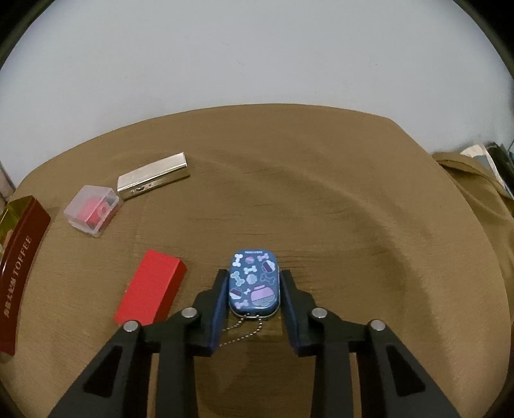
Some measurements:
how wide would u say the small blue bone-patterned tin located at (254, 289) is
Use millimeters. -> That'd be about 26 millimeters.
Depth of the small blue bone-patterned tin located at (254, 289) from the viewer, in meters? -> 0.097 meters from the camera.
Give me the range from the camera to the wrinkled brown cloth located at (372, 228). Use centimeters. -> I'd say 14.4 centimeters.
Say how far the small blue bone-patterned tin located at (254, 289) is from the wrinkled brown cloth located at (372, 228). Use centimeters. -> approx 11.3 centimeters
